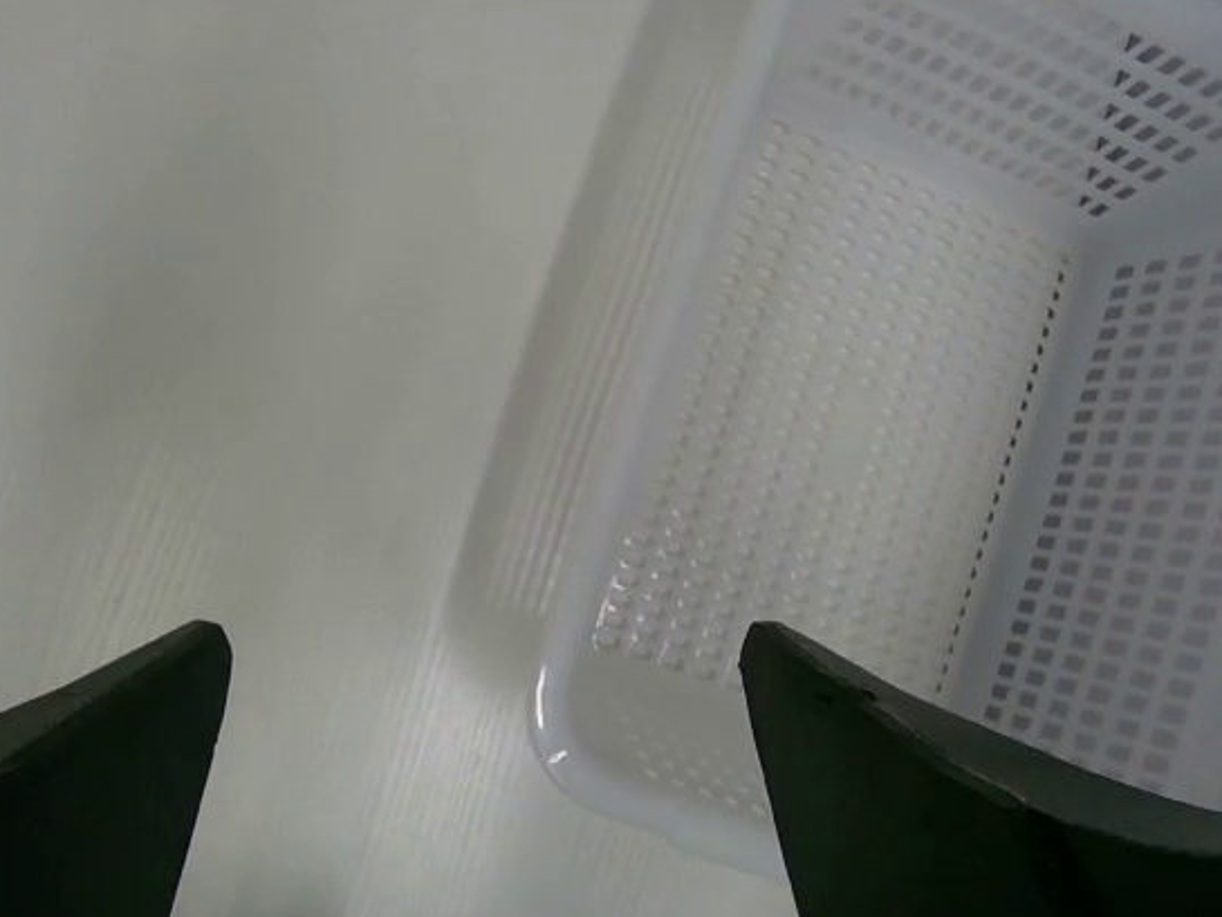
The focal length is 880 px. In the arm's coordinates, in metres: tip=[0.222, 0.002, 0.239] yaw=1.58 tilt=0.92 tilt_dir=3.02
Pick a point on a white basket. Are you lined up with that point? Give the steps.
White basket: pixel (915, 424)
Going straight down, the gripper lands at: (393, 588)
Error right in the image ≈ 0.245 m
Error up in the image ≈ 0.078 m
Image right, in the arm's axes = (cos(yaw), sin(yaw)) = (cos(1.58), sin(1.58)) = (-0.009, 1.000)
Image up, in the arm's axes = (-sin(yaw), cos(yaw)) = (-1.000, -0.009)
Move = error right · image right + error up · image up = 0.245 · (-0.009, 1.000) + 0.078 · (-1.000, -0.009) = (-0.080, 0.244) m
Goal = tip + move = (0.222, 0.002) + (-0.080, 0.244) = (0.142, 0.246) m
Length of the move = √((-0.080)² + 0.244²) = 0.257 m
Lined up (within 0.02 m)? 0.257 ≥ 0.02, so no
